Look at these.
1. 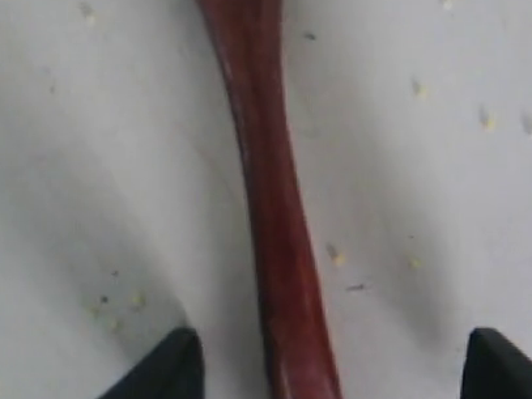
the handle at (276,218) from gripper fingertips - 3.2 cm
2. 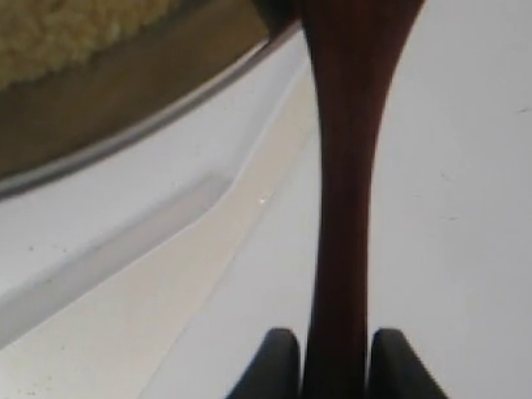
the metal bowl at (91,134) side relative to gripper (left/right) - Left
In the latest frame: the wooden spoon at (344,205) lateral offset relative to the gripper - Right 0.2 cm
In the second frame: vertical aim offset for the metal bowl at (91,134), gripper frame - Up 5.0 cm
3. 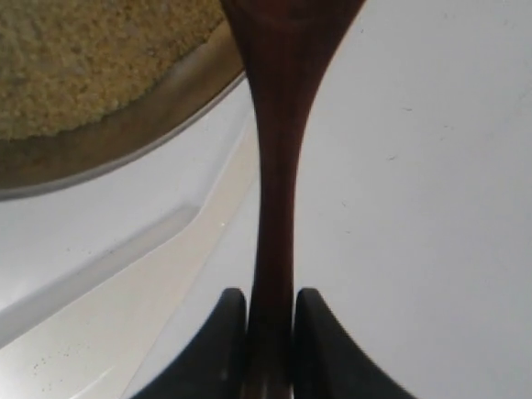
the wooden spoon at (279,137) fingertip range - 4.8 cm
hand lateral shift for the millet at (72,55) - Left 4.4 cm
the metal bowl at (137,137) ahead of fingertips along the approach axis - 1.8 cm
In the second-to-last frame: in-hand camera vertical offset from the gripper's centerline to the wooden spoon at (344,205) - Up 3.4 cm
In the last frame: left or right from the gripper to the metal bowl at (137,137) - Left
